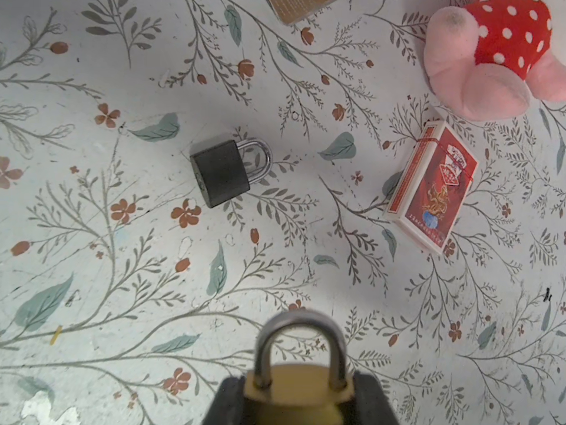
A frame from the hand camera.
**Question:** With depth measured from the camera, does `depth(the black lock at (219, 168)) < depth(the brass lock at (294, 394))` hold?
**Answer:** no

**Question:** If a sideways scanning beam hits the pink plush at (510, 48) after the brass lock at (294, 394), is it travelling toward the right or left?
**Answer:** right

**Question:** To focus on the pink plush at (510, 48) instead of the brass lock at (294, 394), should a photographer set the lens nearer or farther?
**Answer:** farther

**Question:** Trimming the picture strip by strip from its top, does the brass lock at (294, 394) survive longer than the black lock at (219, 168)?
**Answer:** yes

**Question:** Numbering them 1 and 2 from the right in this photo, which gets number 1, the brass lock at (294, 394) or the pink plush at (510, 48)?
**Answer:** the pink plush

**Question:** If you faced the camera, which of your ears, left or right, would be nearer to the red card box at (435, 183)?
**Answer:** left

